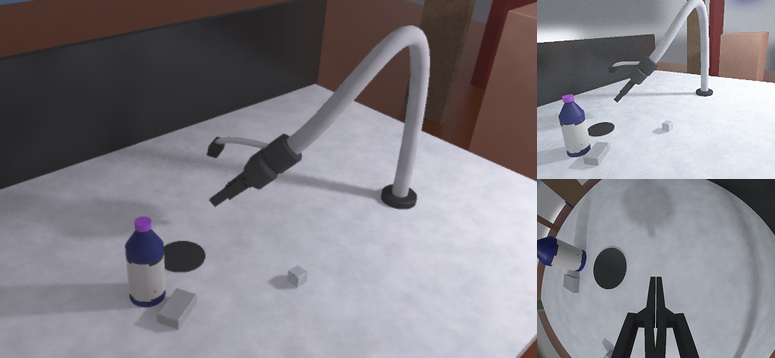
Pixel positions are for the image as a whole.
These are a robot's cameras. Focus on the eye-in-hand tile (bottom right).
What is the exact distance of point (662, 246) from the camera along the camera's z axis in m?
0.194

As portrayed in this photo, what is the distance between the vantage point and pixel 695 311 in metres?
0.165

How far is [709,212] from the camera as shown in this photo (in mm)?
191

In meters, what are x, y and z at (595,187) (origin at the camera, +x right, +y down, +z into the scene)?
(-0.341, -0.456, 0.302)

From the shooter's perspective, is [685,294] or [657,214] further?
[657,214]

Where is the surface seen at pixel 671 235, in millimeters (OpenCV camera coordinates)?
(33, -73, 195)

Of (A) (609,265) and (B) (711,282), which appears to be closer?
(B) (711,282)

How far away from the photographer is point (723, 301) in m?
0.158

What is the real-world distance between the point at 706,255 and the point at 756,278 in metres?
0.177

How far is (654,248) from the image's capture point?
0.195 meters

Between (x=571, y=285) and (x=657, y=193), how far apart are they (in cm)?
37.5

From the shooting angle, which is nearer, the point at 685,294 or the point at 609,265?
the point at 685,294

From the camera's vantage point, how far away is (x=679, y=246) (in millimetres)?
189

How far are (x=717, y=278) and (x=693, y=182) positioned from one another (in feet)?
1.098

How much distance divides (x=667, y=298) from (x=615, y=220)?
0.802ft

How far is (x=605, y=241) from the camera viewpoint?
0.714ft

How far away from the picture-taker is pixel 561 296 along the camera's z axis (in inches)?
8.76
